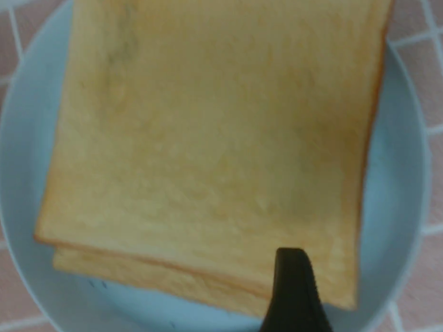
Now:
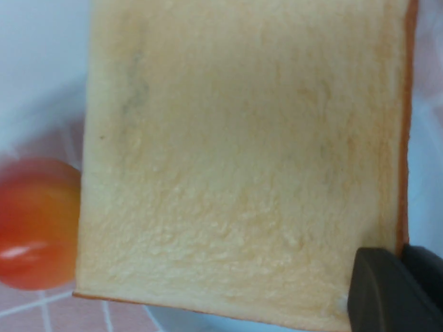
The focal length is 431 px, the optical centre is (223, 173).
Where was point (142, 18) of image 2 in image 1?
out of view
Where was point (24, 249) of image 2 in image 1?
out of view
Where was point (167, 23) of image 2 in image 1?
out of view
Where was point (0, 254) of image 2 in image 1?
out of view
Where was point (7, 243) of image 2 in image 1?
out of view
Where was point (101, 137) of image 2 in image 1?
moved
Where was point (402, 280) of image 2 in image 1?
on the gripper
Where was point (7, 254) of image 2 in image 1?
out of view
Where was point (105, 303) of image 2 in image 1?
out of view
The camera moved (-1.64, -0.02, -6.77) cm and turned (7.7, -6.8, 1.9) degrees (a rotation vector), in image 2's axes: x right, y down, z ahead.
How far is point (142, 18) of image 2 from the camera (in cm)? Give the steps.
In image 1: out of view, so can't triangulate
Estimated depth ≈ 13.7 cm
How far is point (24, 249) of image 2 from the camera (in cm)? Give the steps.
In image 1: out of view, so can't triangulate
Estimated depth ≈ 25.0 cm
